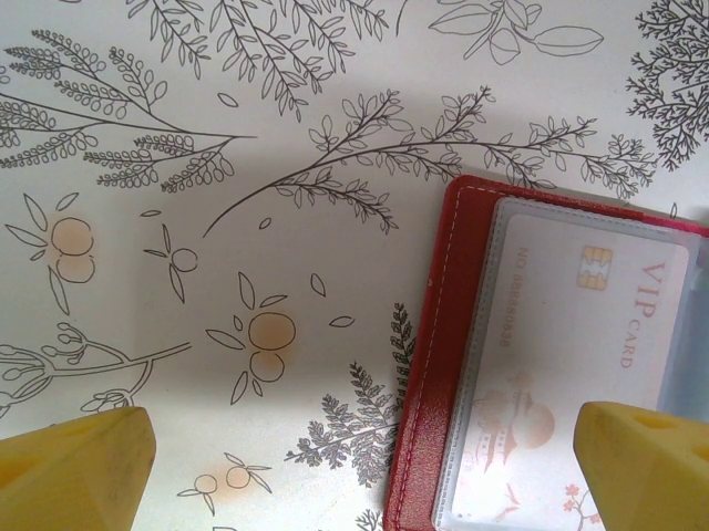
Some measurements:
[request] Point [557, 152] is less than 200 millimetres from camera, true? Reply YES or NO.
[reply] YES
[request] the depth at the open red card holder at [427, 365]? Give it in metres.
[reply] 0.120 metres
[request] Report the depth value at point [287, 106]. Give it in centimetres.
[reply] 11.6 centimetres
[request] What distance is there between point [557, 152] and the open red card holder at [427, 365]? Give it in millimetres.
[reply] 72 millimetres
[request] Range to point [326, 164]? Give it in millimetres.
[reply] 118 millimetres
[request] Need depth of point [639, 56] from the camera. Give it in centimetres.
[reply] 12.4 centimetres
